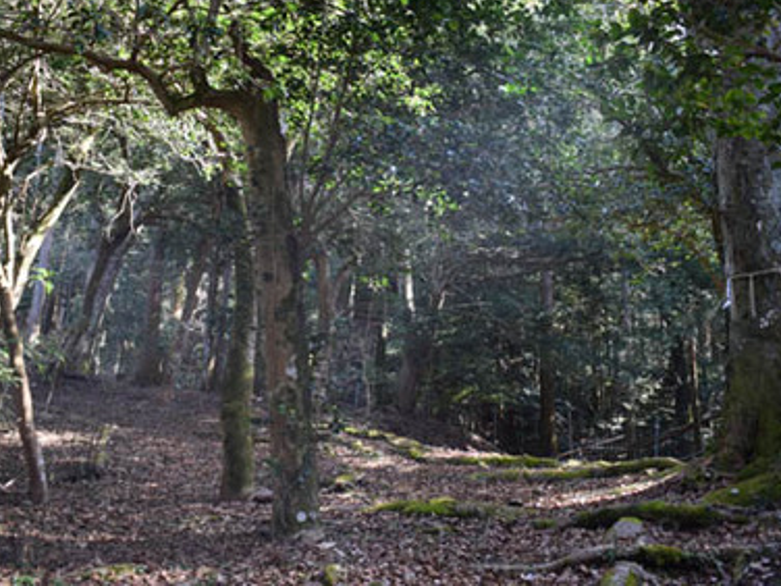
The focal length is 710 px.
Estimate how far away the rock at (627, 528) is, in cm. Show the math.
Endpoints: (606, 532), (645, 530)
Actual size ≈ 32.1 cm
Size in pixels = √((645 − 606)² + (532 − 530)²) = 39 px
Depth = focal length × actual size ÷ size in pixels = 710 × 32.1 ÷ 39 = 584.4 cm
